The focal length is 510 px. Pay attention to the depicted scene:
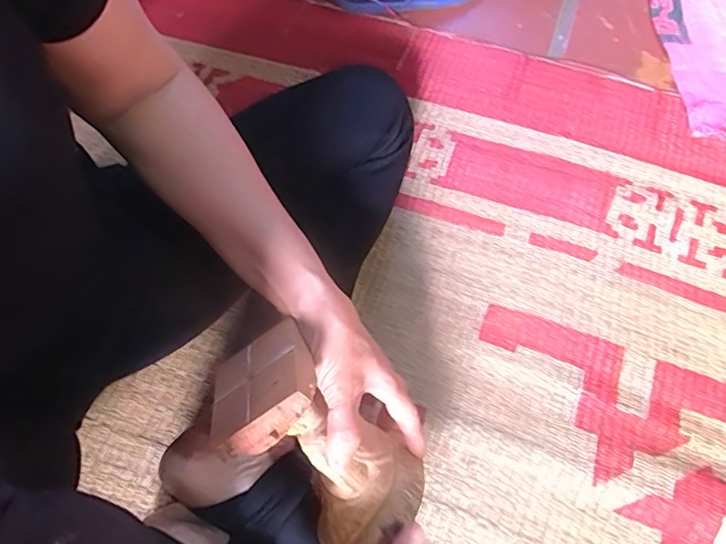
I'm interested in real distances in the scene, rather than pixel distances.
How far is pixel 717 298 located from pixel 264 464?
0.481 meters

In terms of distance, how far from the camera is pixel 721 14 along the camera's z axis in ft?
2.157

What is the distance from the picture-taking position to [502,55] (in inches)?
25.70

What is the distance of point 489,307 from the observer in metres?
0.543

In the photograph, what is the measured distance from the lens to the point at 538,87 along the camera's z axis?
63.0 cm

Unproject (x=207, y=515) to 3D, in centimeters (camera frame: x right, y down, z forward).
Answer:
(-12.5, 19.7, 44.3)

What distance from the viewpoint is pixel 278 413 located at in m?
0.316

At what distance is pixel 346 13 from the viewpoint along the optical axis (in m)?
0.671

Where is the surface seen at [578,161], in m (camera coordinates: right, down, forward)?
(0.259, -0.133, 0.595)

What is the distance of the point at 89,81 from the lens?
300 millimetres

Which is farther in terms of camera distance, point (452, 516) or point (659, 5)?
point (659, 5)

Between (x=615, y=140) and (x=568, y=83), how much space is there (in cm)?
9.8

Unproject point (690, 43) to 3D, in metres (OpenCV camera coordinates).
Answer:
(0.442, -0.308, 0.647)

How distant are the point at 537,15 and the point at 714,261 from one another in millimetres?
395

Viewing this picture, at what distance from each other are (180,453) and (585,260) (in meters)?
0.440

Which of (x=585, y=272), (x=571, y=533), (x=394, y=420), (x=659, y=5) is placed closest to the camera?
(x=394, y=420)

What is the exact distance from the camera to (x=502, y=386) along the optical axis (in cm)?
51.4

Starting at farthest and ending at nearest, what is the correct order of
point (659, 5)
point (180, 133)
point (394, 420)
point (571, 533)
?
point (659, 5) > point (571, 533) > point (394, 420) > point (180, 133)

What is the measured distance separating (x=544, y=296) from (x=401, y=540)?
11.27 inches

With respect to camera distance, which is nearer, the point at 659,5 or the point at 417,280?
the point at 417,280

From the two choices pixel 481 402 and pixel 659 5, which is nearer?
pixel 481 402

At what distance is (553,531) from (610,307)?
0.727ft

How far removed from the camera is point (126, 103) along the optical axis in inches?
13.16
